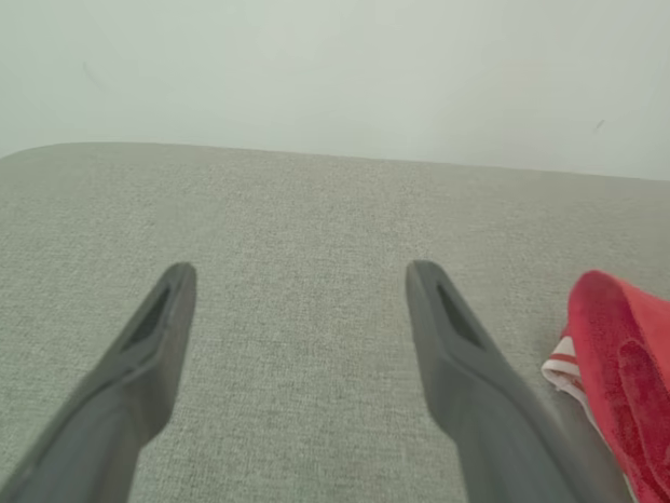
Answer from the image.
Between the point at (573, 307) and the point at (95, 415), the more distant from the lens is the point at (573, 307).
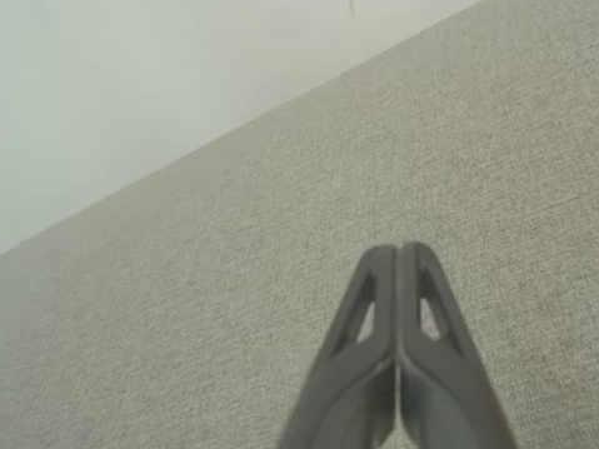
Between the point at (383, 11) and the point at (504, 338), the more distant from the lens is the point at (383, 11).
